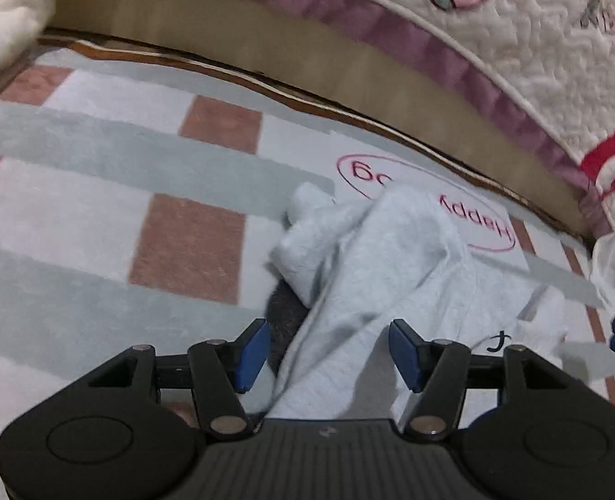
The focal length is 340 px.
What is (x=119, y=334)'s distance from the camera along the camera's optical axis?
0.16 meters

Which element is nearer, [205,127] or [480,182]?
[205,127]

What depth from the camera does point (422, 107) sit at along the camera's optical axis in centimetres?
37.4

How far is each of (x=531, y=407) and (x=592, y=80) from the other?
1.586ft

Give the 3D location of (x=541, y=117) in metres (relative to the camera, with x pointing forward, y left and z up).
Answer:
(0.358, -0.312, 0.180)

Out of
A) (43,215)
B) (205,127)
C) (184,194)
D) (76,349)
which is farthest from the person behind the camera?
(205,127)

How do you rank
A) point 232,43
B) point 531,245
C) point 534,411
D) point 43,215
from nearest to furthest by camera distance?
point 534,411 → point 43,215 → point 232,43 → point 531,245

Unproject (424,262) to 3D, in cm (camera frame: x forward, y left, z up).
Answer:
(20.5, -7.3, -0.8)

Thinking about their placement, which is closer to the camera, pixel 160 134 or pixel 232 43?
pixel 160 134

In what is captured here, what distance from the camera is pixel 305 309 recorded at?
0.22 metres

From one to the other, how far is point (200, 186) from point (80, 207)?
0.09m

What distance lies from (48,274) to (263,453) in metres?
0.18

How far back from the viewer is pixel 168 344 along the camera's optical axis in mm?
171

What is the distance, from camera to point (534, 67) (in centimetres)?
30.3

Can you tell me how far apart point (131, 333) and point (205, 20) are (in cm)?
30.9

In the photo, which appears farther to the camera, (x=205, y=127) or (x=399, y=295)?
(x=205, y=127)

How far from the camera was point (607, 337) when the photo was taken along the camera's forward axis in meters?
0.43

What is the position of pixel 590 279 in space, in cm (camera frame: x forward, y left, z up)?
(50.0, -55.0, -5.9)

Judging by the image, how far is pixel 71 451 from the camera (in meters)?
0.05

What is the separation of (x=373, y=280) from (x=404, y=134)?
299 millimetres

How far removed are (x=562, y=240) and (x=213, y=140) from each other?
0.61m

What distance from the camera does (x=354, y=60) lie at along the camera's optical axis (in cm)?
32.9

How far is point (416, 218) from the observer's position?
0.687ft
